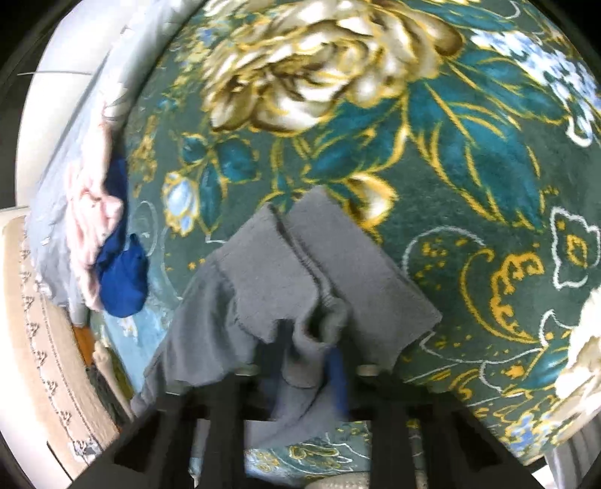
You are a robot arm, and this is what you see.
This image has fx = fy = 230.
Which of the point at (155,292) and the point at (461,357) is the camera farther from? The point at (155,292).
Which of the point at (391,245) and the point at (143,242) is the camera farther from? The point at (143,242).
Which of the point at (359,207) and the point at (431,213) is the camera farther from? The point at (359,207).
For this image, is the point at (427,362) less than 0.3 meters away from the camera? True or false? True.
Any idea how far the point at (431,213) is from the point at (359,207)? 0.043 meters.
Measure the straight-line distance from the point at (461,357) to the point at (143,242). 0.404 meters.
